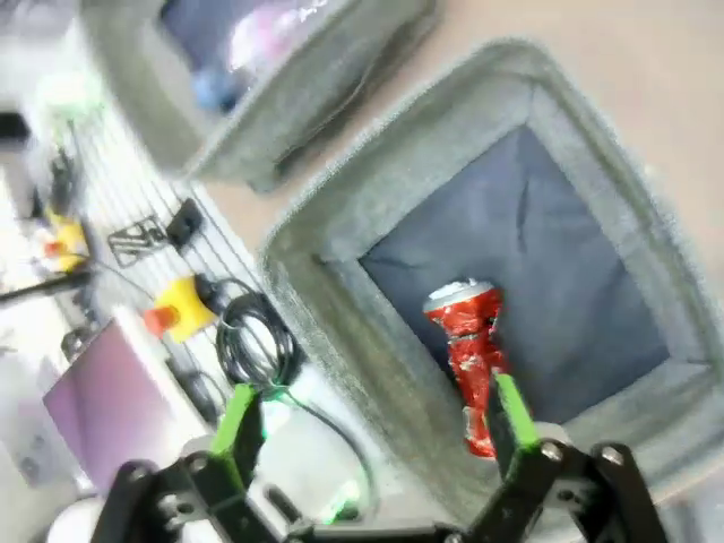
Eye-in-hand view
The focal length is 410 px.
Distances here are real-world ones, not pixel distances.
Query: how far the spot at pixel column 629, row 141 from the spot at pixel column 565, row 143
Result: Approx. 0.052 metres
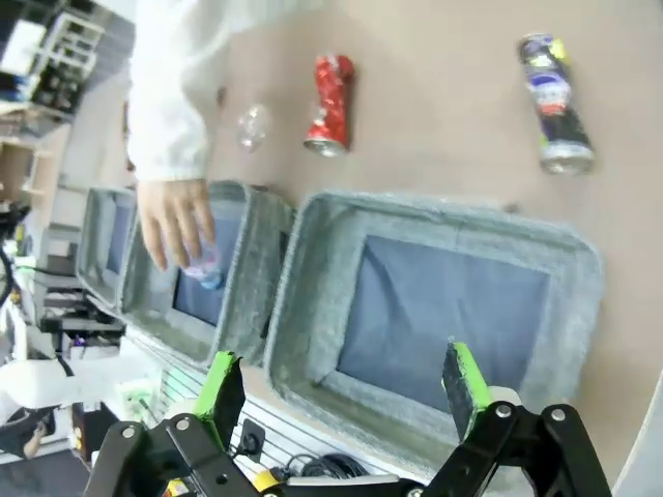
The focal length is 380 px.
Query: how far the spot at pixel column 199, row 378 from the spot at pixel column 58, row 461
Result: Approx. 3.638 metres
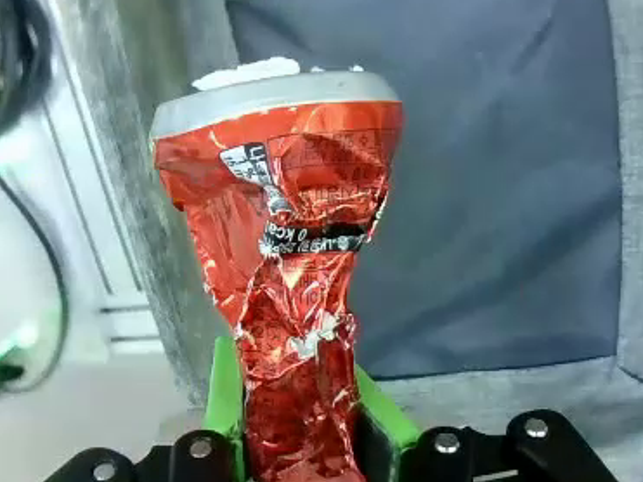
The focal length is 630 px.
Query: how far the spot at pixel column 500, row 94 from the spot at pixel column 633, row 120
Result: Approx. 0.060 metres
